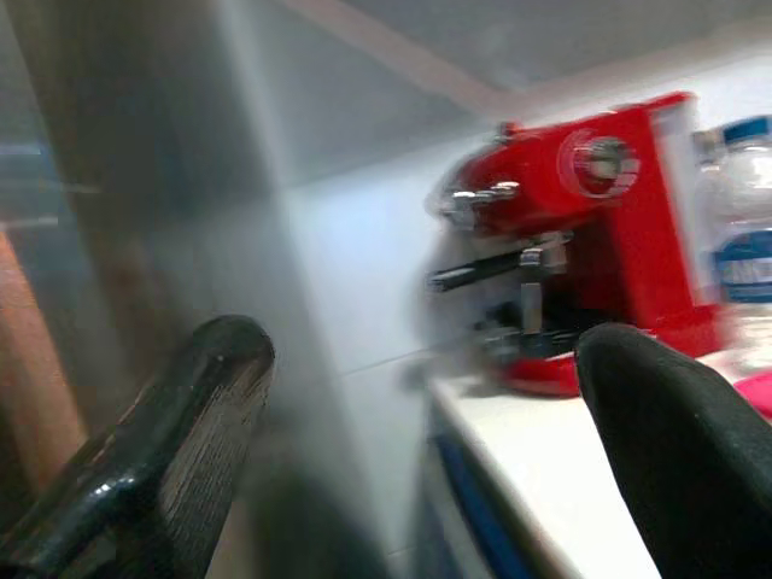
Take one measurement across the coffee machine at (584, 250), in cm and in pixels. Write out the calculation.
Actual span ≈ 28.8 cm
Endpoints: (428, 279), (695, 231)
Span in the image = √((695 - 428)² + (279 - 231)²) = 271 px
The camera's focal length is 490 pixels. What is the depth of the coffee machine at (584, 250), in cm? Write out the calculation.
Distance from the camera = focal length · actual span / span in the image = 490 · 28.8 / 271 = 52.1 cm
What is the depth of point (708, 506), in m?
0.064
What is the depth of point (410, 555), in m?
0.738
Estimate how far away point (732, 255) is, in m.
0.306
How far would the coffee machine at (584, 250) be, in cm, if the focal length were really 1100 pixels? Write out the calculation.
Distance from the camera = focal length · actual span / span in the image = 1100 · 28.8 / 271 = 116.9 cm
